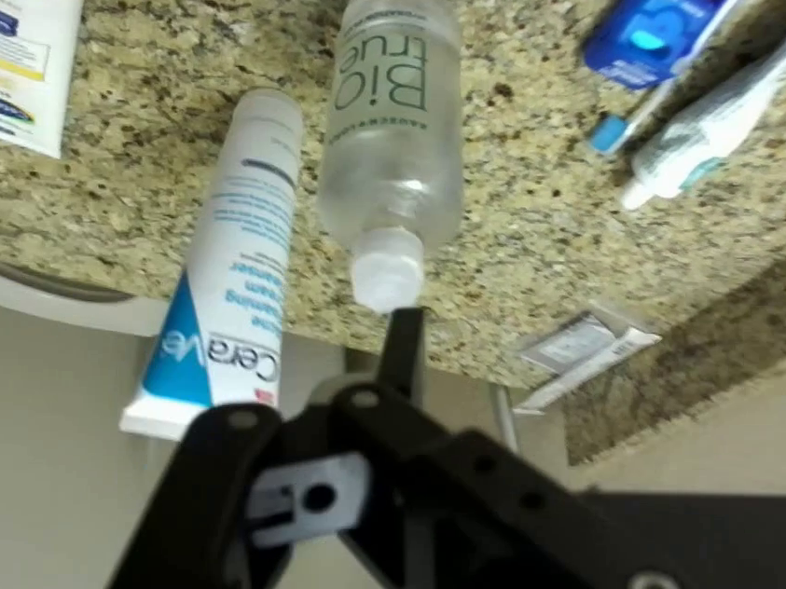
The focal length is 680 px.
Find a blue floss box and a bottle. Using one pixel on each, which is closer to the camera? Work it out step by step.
Blue floss box: pixel (651, 29), depth ≈ 33.8 cm
Bottle: pixel (393, 132), depth ≈ 27.1 cm
Comparison: 27.1 < 33.8
Closer to the camera: bottle
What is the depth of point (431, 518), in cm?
9.2
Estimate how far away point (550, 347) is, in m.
0.622
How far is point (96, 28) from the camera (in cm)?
33.8
